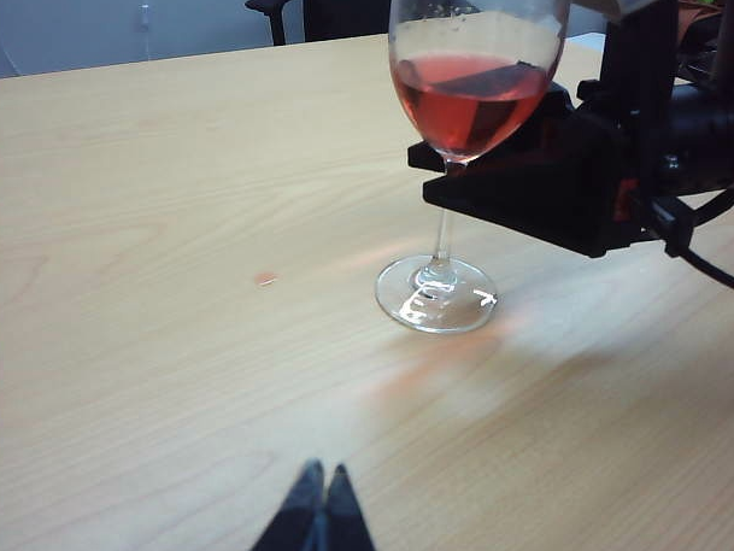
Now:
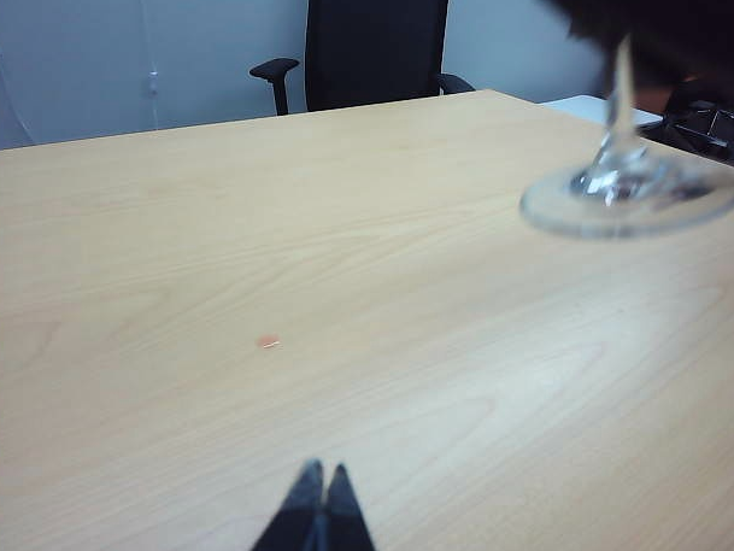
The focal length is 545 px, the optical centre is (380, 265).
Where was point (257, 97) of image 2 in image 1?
[253, 30]
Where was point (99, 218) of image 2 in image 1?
[87, 151]
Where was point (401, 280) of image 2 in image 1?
[405, 217]
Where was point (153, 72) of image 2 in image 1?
[144, 5]
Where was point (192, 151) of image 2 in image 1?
[184, 82]
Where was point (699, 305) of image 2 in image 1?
[715, 244]
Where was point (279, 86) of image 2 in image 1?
[275, 18]
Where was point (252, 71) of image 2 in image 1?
[248, 3]
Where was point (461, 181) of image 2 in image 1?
hidden
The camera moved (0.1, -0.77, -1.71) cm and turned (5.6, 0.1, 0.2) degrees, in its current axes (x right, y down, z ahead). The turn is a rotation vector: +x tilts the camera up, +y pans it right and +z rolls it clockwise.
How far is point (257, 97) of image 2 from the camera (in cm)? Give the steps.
In image 1: (253, 30)
Lens distortion: small
With the camera's turn undone = (253, 30) rotated by (-5.6, -0.1, -0.2) degrees = (256, 91)
Parallax in y = 91 - 97 = -6 px, too small to triangulate
Estimated depth ≈ 194.9 cm
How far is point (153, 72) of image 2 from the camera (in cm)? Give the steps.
In image 1: (144, 5)
Lens distortion: small
With the camera's turn undone = (144, 5) rotated by (-5.6, -0.1, -0.2) degrees = (152, 68)
Parallax in y = 68 - 72 = -4 px, too small to triangulate
Estimated depth ≈ 174.2 cm
